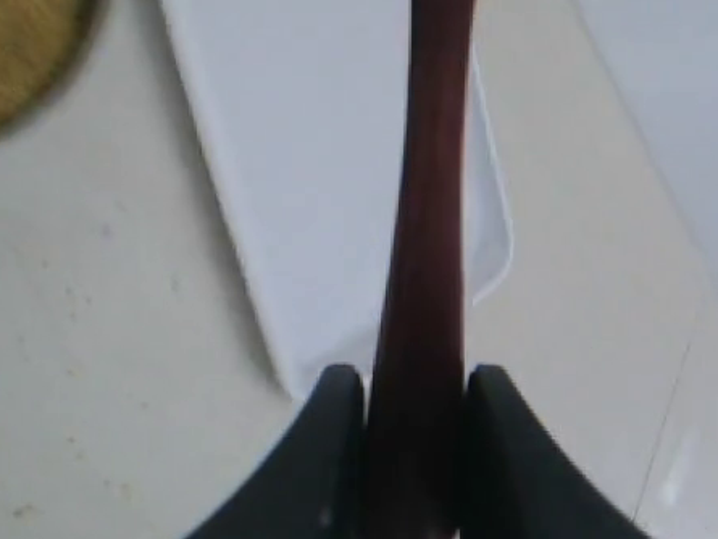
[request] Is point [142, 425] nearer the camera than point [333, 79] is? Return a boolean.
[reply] true
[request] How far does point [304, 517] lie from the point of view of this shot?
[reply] 8.0 centimeters
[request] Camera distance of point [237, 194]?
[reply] 35.4 centimeters
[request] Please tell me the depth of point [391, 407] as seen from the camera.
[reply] 10.6 centimeters
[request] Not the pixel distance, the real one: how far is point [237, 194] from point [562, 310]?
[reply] 28.5 centimeters
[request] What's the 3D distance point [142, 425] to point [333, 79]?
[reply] 18.2 centimeters
